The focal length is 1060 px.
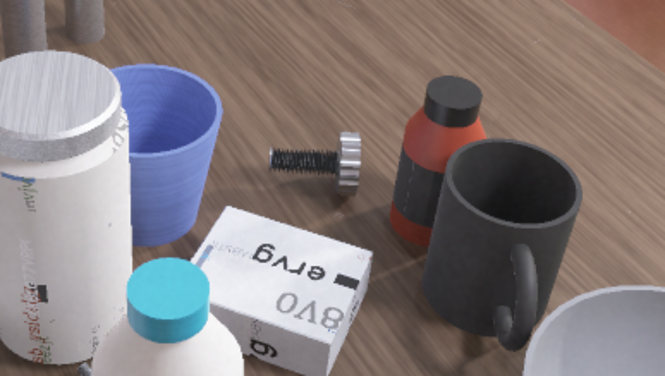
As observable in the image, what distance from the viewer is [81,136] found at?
0.434 metres

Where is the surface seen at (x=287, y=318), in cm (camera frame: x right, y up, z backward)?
(-2.2, -6.4, -52.1)

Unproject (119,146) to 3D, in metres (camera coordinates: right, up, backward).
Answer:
(-0.093, 0.018, -0.457)

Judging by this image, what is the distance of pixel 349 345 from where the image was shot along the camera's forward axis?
1.810 ft

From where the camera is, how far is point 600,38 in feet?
2.633

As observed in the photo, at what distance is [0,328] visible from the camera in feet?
1.693

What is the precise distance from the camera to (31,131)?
428 millimetres

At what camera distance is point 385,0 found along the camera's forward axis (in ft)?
2.673

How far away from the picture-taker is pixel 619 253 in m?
0.626

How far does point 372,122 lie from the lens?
2.284 ft

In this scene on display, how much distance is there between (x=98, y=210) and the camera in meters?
0.463
